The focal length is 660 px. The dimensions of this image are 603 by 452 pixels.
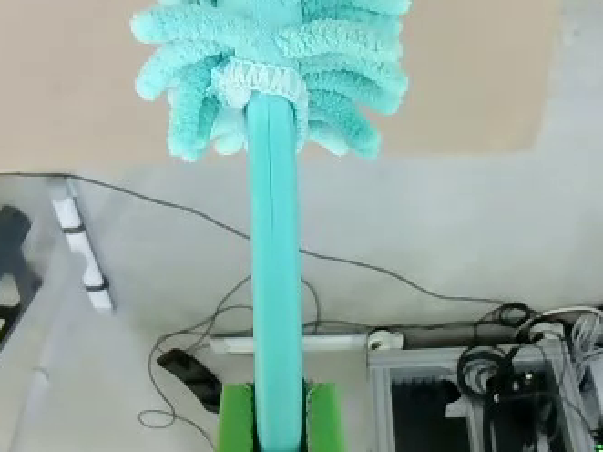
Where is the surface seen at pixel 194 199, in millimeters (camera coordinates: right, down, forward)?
(-276, -68, 1688)

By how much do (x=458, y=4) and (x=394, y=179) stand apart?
1.167 meters

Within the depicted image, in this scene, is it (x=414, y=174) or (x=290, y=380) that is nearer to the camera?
(x=290, y=380)

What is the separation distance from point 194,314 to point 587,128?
4.052 feet

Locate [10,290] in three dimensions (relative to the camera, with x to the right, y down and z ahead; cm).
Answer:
(-87.3, 19.4, 184.6)

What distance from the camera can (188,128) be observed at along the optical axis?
0.138 m

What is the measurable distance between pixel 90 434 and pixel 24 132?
2.300 m

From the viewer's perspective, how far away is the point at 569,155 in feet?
5.008

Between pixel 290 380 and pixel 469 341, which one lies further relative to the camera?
pixel 469 341

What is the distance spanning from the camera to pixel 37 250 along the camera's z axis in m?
1.836

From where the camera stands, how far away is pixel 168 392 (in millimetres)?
2262

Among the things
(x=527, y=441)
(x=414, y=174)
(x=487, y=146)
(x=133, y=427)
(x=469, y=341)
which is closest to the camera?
(x=487, y=146)

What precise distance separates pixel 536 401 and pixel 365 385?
0.601 metres

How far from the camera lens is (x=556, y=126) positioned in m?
1.475

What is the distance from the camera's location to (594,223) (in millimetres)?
1661

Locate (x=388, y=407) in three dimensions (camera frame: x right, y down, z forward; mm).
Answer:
(242, 492, 1748)

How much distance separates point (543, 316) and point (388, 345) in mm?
474

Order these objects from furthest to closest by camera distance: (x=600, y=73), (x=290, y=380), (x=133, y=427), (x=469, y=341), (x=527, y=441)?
(x=133, y=427) → (x=469, y=341) → (x=527, y=441) → (x=600, y=73) → (x=290, y=380)

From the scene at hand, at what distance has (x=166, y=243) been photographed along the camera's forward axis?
1790 millimetres

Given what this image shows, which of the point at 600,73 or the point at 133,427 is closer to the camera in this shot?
the point at 600,73

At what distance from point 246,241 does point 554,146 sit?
2.741 ft

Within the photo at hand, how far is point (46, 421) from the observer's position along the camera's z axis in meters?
2.474

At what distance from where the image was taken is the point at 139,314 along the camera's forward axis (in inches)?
78.55
